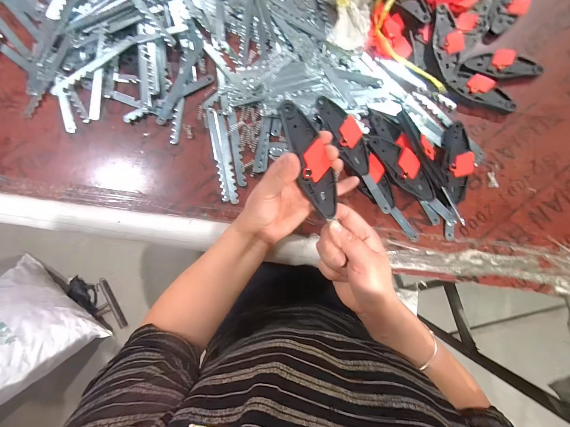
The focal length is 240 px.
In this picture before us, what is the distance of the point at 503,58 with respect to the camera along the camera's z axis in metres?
0.38

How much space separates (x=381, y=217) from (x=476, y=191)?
5.86 inches

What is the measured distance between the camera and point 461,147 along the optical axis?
36.2 cm

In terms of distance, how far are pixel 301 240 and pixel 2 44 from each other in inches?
21.83

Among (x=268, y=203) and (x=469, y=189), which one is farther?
(x=469, y=189)

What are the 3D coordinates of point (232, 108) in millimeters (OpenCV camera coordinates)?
(-81, -163, 376)

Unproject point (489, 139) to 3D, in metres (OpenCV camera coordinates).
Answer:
(0.320, -0.116, 0.378)

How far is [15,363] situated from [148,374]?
1.03 meters

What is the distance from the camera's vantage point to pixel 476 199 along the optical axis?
1.198 ft

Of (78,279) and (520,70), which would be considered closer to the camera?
(520,70)

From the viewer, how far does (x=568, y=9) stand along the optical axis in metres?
0.40

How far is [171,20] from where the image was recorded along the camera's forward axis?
0.37 m

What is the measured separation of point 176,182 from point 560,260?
0.59m

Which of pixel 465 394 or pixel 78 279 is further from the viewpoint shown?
pixel 78 279

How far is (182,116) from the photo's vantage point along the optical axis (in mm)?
374

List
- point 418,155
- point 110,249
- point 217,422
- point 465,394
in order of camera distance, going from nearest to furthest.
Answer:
point 217,422, point 465,394, point 418,155, point 110,249

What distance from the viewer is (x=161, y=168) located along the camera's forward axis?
37.3 centimetres

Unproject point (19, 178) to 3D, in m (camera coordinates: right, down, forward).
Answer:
(-0.396, -0.052, 0.360)

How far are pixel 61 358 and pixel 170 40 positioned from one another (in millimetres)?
1171

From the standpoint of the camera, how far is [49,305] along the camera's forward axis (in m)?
0.88

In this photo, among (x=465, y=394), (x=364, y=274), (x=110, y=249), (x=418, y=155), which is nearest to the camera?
(x=364, y=274)

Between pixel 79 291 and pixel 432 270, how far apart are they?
1.30 meters

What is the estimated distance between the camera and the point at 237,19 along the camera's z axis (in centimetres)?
39.3
